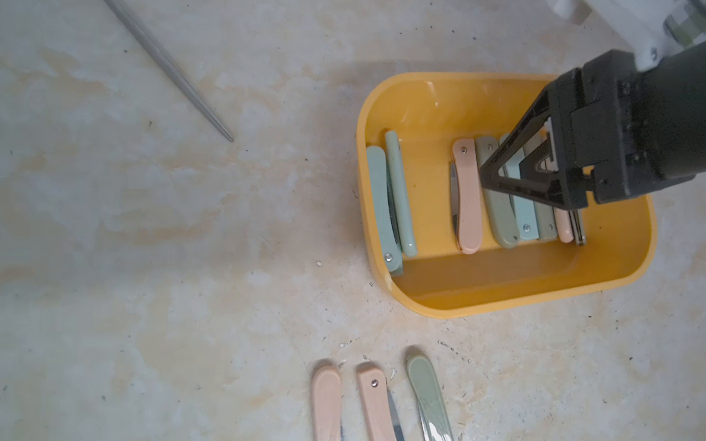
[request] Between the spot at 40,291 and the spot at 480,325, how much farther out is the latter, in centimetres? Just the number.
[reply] 5.1
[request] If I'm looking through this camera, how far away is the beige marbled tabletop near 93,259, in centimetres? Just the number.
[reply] 24.1
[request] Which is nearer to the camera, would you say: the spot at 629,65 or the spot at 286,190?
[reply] spot at 629,65
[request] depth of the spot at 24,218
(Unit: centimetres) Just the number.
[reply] 23.9
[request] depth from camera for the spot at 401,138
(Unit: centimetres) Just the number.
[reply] 30.0
